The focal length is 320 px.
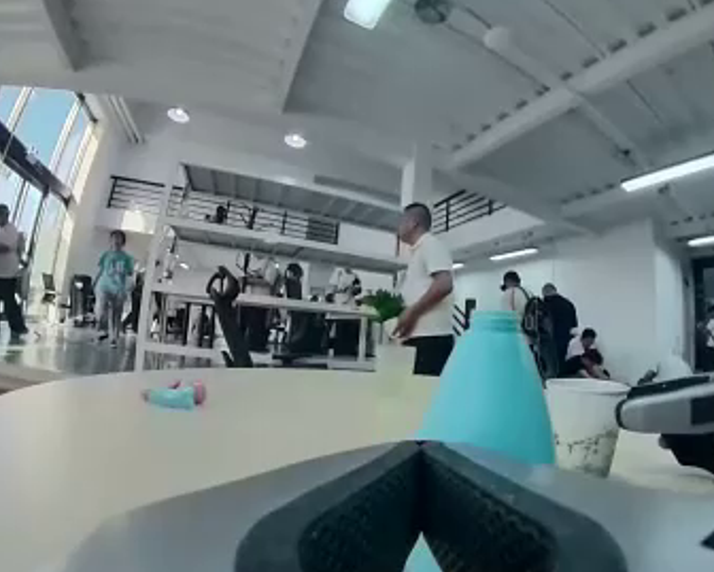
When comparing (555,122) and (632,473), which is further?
(555,122)

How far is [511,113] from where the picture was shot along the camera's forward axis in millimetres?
2476

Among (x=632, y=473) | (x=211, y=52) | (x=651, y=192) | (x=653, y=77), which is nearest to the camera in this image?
(x=632, y=473)

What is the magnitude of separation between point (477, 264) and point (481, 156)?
8.955 ft

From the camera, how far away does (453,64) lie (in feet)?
6.854

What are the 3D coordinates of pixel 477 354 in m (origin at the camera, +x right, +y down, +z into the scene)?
(0.059, 0.034, 0.150)

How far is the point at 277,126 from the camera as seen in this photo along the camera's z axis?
288.7 centimetres

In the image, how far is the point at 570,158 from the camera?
2.884 metres

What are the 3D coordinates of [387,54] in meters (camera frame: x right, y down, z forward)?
(0.177, -1.751, 2.111)

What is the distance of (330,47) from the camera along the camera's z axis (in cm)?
212.1

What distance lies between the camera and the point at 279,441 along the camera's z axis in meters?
0.319

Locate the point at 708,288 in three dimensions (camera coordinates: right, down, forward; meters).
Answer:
(6.117, 0.027, 3.625)

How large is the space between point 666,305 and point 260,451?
5.541 metres

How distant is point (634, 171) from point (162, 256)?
15.281 ft

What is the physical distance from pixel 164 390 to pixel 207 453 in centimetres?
19.2

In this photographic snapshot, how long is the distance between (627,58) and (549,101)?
716 millimetres

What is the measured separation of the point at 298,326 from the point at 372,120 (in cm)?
211.5

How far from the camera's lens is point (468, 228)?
203.44 inches

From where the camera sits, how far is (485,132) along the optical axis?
279.4 cm

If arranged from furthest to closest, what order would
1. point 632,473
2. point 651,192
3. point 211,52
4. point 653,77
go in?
1. point 651,192
2. point 211,52
3. point 653,77
4. point 632,473

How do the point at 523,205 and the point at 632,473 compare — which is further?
the point at 523,205

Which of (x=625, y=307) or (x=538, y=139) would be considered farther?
(x=625, y=307)

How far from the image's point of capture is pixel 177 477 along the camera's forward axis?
213 millimetres
